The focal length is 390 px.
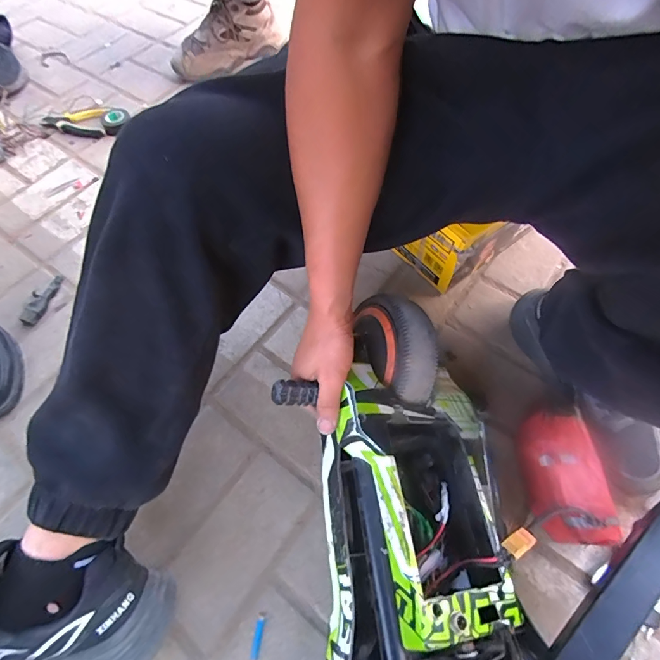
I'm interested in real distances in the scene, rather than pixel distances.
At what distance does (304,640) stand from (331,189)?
443 millimetres

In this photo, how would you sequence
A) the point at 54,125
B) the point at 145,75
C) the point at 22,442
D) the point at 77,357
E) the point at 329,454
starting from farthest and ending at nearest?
the point at 145,75 > the point at 54,125 > the point at 22,442 > the point at 329,454 > the point at 77,357

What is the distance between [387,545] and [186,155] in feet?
1.217

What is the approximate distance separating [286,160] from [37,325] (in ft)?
1.618

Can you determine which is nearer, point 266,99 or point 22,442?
point 266,99

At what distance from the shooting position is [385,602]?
32.0cm

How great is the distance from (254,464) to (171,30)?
3.672 ft

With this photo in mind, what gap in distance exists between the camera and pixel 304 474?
480mm

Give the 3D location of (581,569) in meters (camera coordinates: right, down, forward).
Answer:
(0.273, 0.260, 0.426)

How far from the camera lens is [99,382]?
329mm

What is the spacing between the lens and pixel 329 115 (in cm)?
30.2

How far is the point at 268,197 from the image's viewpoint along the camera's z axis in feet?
1.168

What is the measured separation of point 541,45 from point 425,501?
40.4cm

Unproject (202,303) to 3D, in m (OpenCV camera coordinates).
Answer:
(-0.115, -0.024, 0.352)

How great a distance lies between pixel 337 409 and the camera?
0.382 meters

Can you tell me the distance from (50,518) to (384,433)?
29.8 cm

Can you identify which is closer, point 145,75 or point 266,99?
point 266,99

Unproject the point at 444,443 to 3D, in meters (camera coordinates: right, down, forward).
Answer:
(0.128, 0.126, 0.438)

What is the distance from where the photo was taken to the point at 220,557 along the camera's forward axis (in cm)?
44.2

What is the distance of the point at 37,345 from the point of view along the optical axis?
0.580 m

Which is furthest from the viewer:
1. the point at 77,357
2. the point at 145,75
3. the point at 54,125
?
the point at 145,75

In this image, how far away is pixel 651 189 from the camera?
9.09 inches
